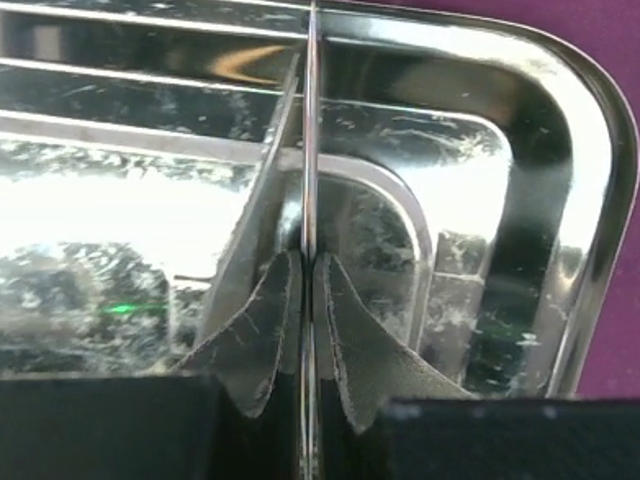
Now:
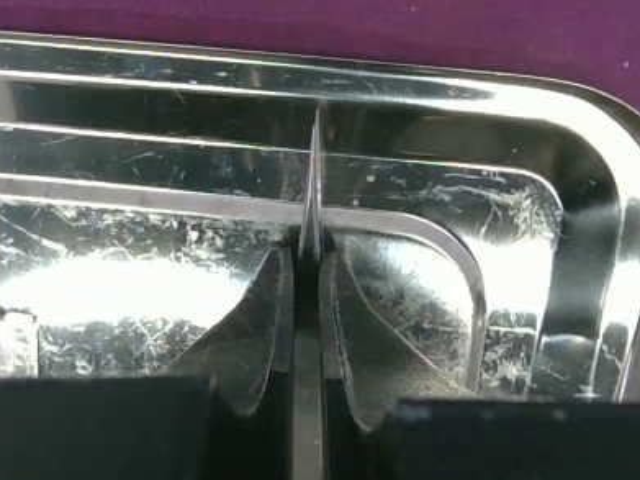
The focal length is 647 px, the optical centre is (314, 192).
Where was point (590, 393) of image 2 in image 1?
on the gripper
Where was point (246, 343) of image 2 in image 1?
on the gripper
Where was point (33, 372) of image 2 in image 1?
out of view
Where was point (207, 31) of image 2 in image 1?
out of view
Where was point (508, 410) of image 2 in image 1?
on the gripper
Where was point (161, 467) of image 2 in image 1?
on the gripper
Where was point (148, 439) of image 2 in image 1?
on the gripper
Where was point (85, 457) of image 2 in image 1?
on the gripper
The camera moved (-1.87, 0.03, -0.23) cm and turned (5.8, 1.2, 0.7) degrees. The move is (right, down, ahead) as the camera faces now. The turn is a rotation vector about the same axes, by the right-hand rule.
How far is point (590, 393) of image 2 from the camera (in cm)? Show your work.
Match in image 1: it moves with the camera, so can't triangulate
Depth ≈ 3.4 cm
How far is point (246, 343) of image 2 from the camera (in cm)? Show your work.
Match in image 1: it moves with the camera, so can't triangulate
Depth ≈ 9.2 cm
